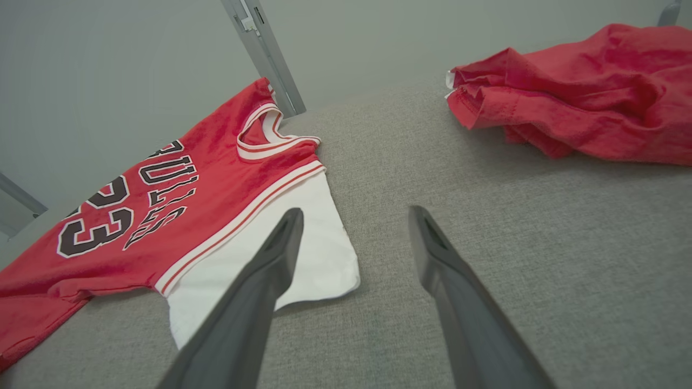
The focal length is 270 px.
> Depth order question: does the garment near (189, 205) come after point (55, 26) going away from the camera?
no
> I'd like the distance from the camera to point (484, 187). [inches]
Estimated at 7.3 in.
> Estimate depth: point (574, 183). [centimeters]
Roughly 16.8 cm.
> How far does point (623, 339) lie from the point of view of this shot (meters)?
Around 0.110 m.
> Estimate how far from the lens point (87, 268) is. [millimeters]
The camera is 231 mm from point (87, 268).
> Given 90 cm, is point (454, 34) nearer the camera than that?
yes
